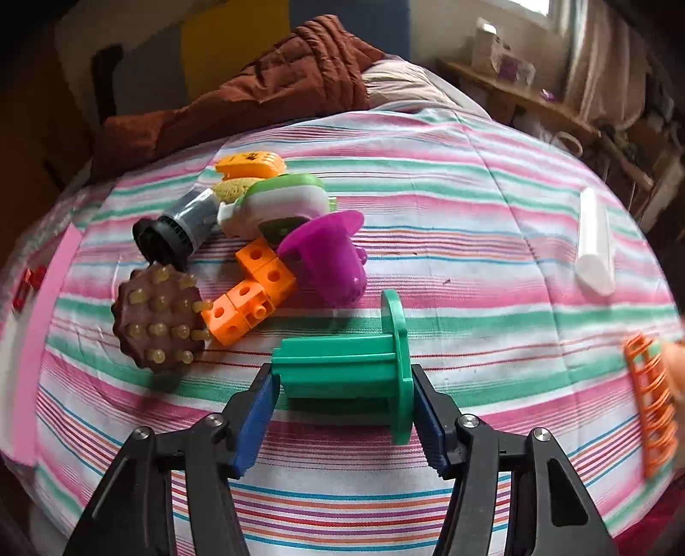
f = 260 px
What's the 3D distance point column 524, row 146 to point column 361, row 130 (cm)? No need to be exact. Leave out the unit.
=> 25
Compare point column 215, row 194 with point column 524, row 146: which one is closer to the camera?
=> point column 215, row 194
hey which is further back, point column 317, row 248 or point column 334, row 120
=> point column 334, row 120
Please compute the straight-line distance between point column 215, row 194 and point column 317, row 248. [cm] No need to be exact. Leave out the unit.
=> 11
